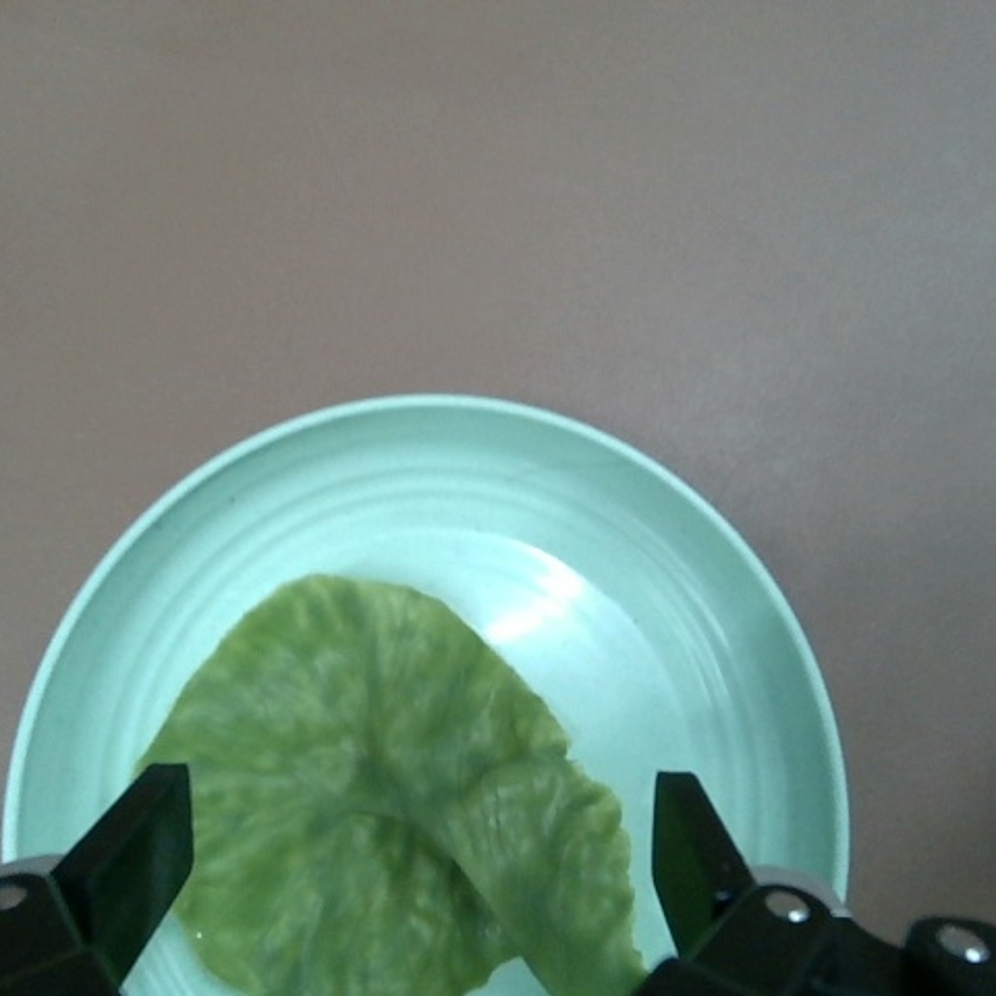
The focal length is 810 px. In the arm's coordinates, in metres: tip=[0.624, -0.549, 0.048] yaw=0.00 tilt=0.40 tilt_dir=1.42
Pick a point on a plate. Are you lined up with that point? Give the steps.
Plate: at (428, 488)
Spot straight below the gripper: (423, 804)
Gap right in the picture: about 0.001 m
Gap up in the picture: about 0.083 m
Picture right, in the arm's axes = (cos(yaw), sin(yaw)) = (cos(0.00), sin(0.00)) = (1.000, 0.000)
Picture up, in the arm's axes = (-sin(yaw), cos(yaw)) = (0.000, 1.000)
Move = gap right * picture right + gap up * picture up = 0.001 * (1.000, 0.000) + 0.083 * (0.000, 1.000) = (0.001, 0.083) m
Target = tip + move = (0.624, -0.549) + (0.001, 0.083) = (0.625, -0.466) m
Distance to move = sqrt(0.001^2 + 0.083^2) = 0.083 m
Lined up (within 0.02 m)? 0.083 >= 0.02, so no
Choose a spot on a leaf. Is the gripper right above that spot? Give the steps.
Leaf: at (386, 797)
Spot straight below the gripper: (423, 804)
Gap right in the picture: about -0.009 m
Gap up in the picture: about 0.001 m
Picture right, in the arm's axes = (cos(yaw), sin(yaw)) = (cos(0.00), sin(0.00)) = (1.000, 0.000)
Picture up, in the arm's axes = (-sin(yaw), cos(yaw)) = (0.000, 1.000)
Move = gap right * picture right + gap up * picture up = -0.009 * (1.000, 0.000) + 0.001 * (0.000, 1.000) = (-0.009, 0.001) m
Target = tip + move = (0.624, -0.549) + (-0.009, 0.001) = (0.615, -0.548) m
Distance to move = sqrt((-0.009)^2 + 0.001^2) = 0.009 m
Lined up (within 0.02 m)? 0.009 < 0.02, so yes
